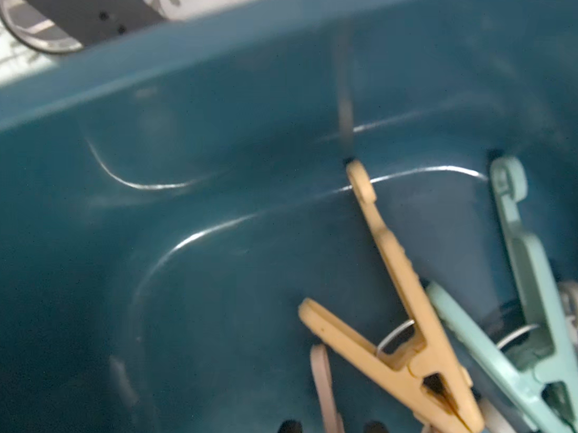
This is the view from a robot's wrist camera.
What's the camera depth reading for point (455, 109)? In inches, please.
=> 3 inches
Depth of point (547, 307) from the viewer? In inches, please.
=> 3 inches
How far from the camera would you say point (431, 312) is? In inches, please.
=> 4 inches
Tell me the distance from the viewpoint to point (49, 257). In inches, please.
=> 3 inches
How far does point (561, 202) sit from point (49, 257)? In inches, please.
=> 5 inches
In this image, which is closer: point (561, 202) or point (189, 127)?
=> point (189, 127)
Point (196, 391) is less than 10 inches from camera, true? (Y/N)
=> Y
